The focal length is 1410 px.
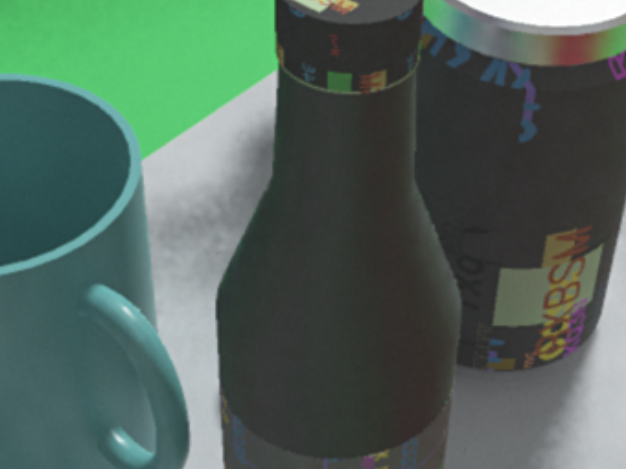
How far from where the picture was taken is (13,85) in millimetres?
449

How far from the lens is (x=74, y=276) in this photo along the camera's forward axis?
399 millimetres

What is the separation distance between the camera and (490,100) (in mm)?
422

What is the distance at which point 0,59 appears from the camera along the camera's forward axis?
64.4cm

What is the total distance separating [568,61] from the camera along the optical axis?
413 millimetres

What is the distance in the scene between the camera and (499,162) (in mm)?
437

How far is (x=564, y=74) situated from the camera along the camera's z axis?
0.416 metres

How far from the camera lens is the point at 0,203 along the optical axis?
0.482 m
